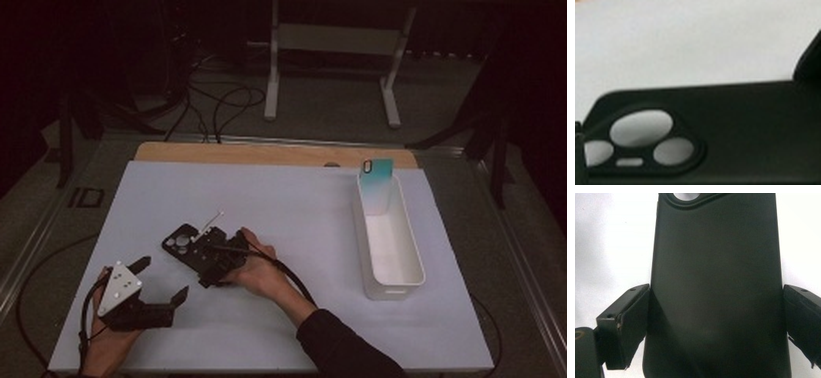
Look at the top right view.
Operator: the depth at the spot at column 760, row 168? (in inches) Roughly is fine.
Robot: 7 in.
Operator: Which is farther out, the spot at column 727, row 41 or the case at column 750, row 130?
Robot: The spot at column 727, row 41.
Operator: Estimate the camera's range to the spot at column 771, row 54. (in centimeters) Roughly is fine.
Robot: 31 cm.
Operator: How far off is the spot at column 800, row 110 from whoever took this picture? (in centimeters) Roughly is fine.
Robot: 20 cm.
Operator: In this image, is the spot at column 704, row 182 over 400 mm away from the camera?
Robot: No.
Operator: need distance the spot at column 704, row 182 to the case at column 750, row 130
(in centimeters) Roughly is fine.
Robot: 4 cm.
